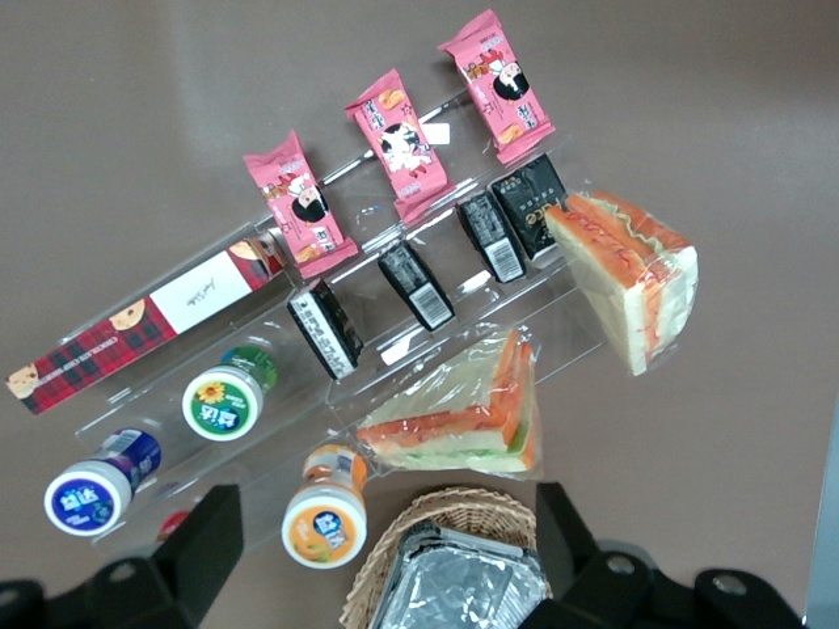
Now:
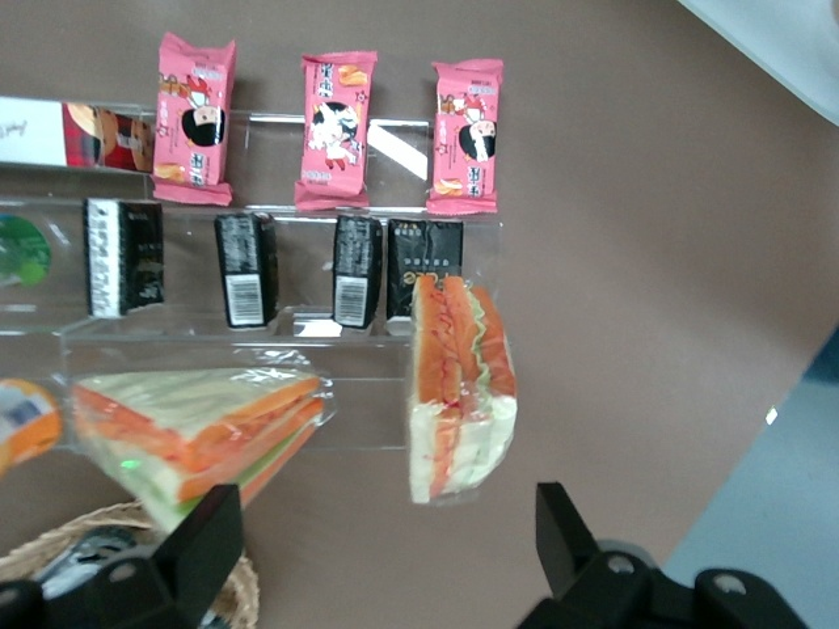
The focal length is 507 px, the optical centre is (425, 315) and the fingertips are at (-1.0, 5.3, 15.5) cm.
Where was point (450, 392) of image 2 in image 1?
[640, 270]
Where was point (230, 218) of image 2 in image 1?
[388, 255]
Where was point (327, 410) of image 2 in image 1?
[534, 348]
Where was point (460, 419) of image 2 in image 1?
[661, 284]
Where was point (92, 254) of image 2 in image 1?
[313, 337]
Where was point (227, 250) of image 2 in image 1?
[399, 278]
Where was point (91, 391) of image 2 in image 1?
[377, 424]
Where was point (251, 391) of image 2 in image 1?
[490, 357]
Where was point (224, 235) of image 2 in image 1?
[391, 269]
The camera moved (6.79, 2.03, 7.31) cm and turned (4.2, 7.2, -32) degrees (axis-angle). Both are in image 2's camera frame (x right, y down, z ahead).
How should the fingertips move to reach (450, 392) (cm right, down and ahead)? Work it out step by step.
Match in image 1: (640, 270)
Lens distortion: small
Without the rotation = (640, 270) rotated by (-4.2, -7.2, 32) degrees = (554, 406)
Disparity in x = 554 − 450 = 104 px
Pixels from centre = 554 − 425 = 129 px
Depth = (focal length × move right − pixels from centre × move ahead) / disparity = (507 × 6.79 − 129 × 7.31) / 104 = (3442.53 − 942.99) / 104 = 2499.54 / 104 = 24.0 cm
Right of the camera = (x − centre x) × depth / focal length = (450 − 425) × 24.0 / 507 = 1.2 cm
Down from the camera = (y − centre y) × depth / focal length = (392 − 315) × 24.0 / 507 = 3.6 cm
From the fingertips = (right, down, depth) − fingertips = (1.2, 3.6, 24.0) − (-1.0, 5.3, 15.5) = (2.2, -1.7, 8.5) cm
If I closed now, would that point be between the fingertips? no
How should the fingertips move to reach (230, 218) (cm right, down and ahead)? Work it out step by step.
Match in image 1: (388, 255)
Lens distortion: small
Without the rotation = (388, 255) rotated by (-4.2, -7.2, 32) degrees = (355, 262)
Disparity in x = 355 − 230 = 125 px
Pixels from centre = 355 − 425 = -70 px
Depth = (focal length × move right − pixels from centre × move ahead) / disparity = (507 × 6.79 − (-70) × 7.31) / 125 = (3442.53 − (-511.7)) / 125 = 3954.23 / 125 = 31.6 cm
Right of the camera = (x − centre x) × depth / focal length = (230 − 425) × 31.6 / 507 = -12.2 cm
Down from the camera = (y − centre y) × depth / focal length = (218 − 315) × 31.6 / 507 = -6.0 cm
From the fingertips = (right, down, depth) − fingertips = (-12.2, -6.0, 31.6) − (-1.0, 5.3, 15.5) = (-11.2, -11.3, 16.1) cm
If I closed now, would that point be between the fingertips? no
